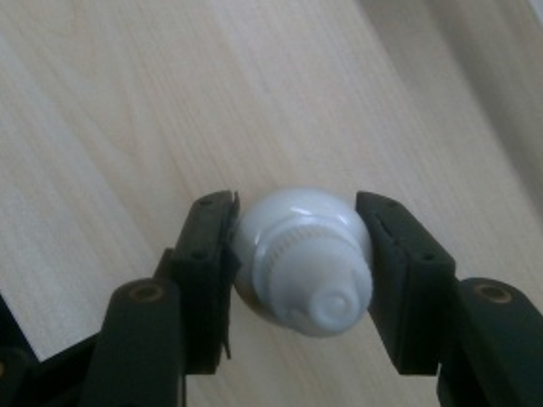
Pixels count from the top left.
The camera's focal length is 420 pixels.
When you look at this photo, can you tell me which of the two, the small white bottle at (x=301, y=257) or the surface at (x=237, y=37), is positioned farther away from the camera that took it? the surface at (x=237, y=37)
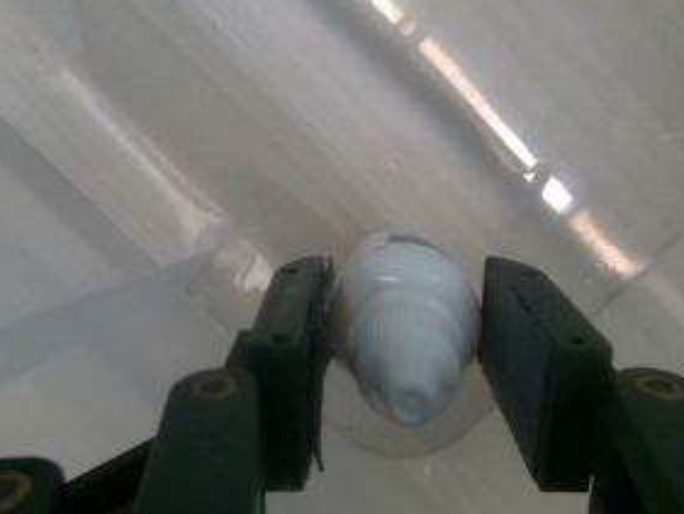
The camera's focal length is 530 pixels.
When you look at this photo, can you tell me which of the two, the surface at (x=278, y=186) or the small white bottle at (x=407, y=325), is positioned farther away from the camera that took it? the surface at (x=278, y=186)
